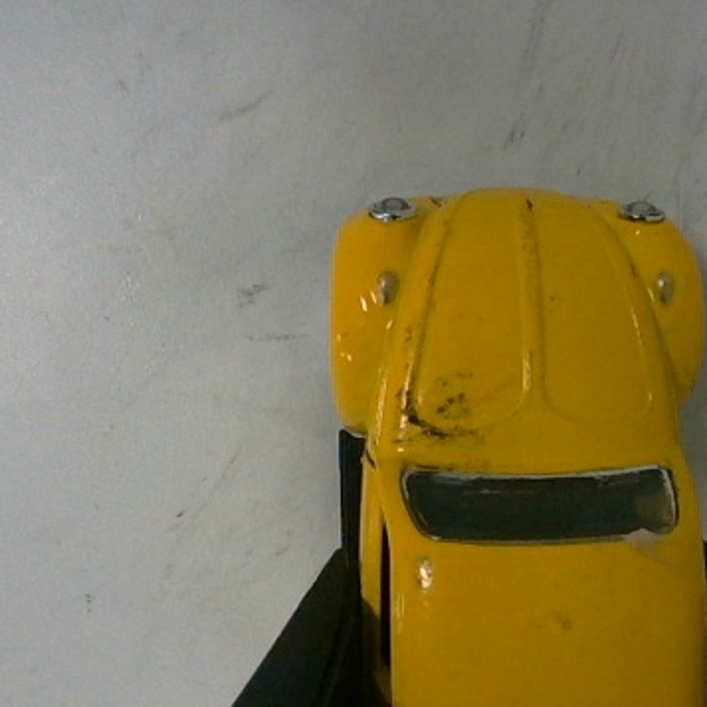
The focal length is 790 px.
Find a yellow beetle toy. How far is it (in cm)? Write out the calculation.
Pixel: (527, 504)
Edge pixels: (361, 526), (700, 522)
Apparent size = √((700 - 361)² + (526 - 522)²) = 339 px
True size ≈ 3.5 cm
Depth = focal length × true size / apparent size = 790 × 3.5 / 339 = 8.2 cm
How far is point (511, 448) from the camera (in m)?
0.082
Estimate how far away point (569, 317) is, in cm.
8.5
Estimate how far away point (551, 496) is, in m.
0.081
